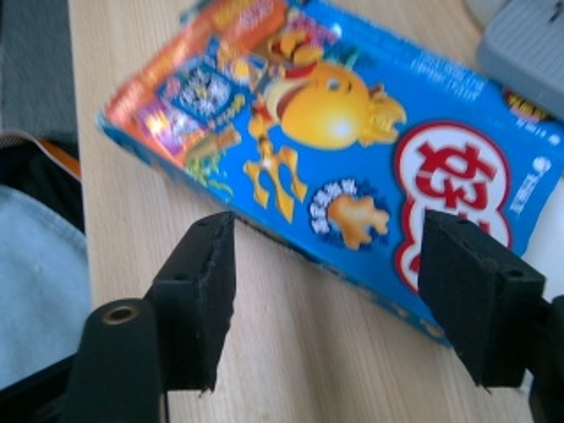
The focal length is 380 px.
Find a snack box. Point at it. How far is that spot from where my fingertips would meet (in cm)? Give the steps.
Where the fingertips would meet: at (325, 233), depth ≈ 11.2 cm
Snack box: at (339, 133), depth ≈ 14.6 cm
Ahead = object depth - fingertip depth = 14.6 - 11.2 = 3.4 cm
Right of the fingertips ≈ 0.8 cm
Down from the fingertips ≈ -3.6 cm
Distance = sqrt(ahead^2 + right^2 + down^2) = sqrt(3.4^2 + 0.8^2 + (-3.6)^2) = 5.0 cm
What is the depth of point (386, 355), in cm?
14.7
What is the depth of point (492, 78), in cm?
15.6
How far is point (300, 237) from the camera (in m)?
0.132
